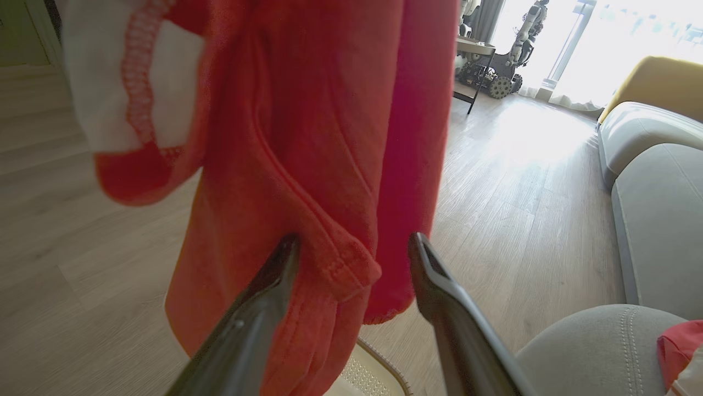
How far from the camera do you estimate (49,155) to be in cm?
97.9

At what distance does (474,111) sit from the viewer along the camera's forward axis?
7.354 feet

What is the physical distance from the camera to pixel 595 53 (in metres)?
2.727

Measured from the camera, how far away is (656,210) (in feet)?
2.764

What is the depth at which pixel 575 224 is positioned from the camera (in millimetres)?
1104

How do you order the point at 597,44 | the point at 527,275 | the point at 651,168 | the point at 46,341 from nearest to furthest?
the point at 46,341 < the point at 527,275 < the point at 651,168 < the point at 597,44

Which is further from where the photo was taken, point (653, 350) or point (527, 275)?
point (527, 275)

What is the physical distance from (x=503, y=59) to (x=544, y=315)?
2841 mm

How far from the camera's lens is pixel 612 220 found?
1167 millimetres

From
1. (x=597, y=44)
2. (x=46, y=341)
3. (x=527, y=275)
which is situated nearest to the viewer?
(x=46, y=341)

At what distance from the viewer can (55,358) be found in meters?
0.472

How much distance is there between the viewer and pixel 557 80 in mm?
2998

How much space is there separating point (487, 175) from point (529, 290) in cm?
69.0

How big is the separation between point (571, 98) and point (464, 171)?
2700 millimetres

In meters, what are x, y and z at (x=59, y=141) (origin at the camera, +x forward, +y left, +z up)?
(1.065, 1.181, 0.231)

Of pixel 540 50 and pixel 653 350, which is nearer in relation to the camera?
pixel 653 350

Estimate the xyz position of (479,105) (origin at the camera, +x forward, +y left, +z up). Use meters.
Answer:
(2.454, -1.168, 0.836)

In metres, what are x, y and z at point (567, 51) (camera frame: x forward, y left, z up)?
(2.864, -2.344, 1.582)

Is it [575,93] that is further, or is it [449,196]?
[575,93]

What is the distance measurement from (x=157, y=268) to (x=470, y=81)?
131.73 inches

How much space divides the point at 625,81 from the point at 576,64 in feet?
3.238

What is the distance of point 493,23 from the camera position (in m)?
2.943

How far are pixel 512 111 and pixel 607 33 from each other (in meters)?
1.410
